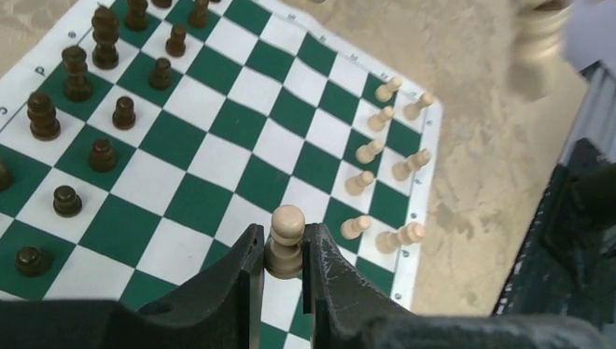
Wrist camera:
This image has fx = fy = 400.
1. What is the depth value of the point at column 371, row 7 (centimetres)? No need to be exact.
45 centimetres.
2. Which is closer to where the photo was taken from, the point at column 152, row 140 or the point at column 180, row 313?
The point at column 180, row 313.
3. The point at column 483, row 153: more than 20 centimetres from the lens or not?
Yes.
